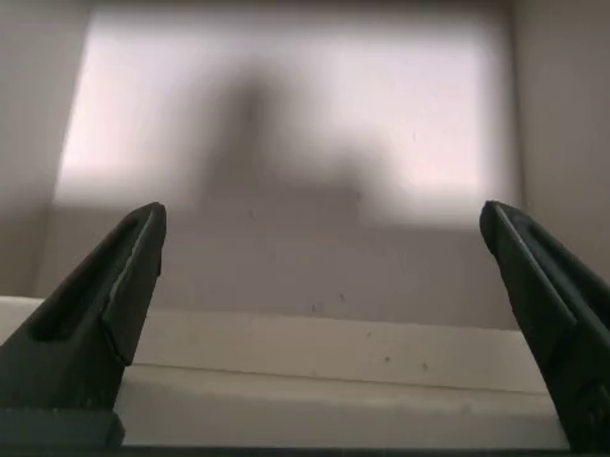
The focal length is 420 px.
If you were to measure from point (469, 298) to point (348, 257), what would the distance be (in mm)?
93

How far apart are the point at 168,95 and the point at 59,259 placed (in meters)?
0.157

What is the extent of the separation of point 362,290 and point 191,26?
0.868ft

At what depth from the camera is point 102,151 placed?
0.337m

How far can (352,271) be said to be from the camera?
0.320m

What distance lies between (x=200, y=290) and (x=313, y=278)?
0.086 metres

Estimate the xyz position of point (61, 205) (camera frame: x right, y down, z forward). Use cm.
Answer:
(-19.8, -1.9, 33.0)

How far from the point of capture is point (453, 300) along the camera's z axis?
30.9 centimetres

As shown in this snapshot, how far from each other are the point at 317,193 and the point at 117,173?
0.539ft

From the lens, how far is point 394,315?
1.021ft

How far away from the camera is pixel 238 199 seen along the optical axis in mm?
327

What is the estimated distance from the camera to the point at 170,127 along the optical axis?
33.4 cm

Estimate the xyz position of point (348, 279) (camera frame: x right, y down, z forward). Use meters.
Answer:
(0.033, 0.040, 0.319)

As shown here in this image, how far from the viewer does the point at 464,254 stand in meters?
0.312

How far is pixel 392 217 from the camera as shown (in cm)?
32.1

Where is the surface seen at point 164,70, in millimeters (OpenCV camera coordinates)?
(-118, -134, 345)

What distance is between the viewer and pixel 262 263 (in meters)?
0.317
